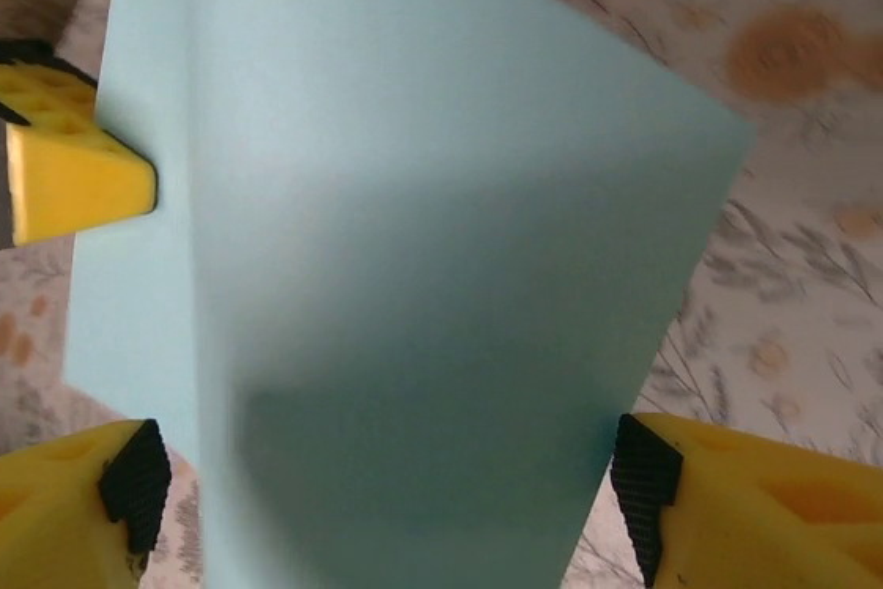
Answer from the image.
Distance the end effector must still advance to draw even with the paper seen at (444, 214)?

Roughly 0.014 m.

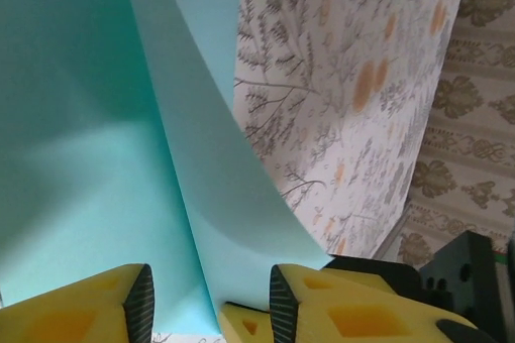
Distance the end effector must still advance to draw even with the paper seen at (78, 188)?

Roughly 0.022 m.

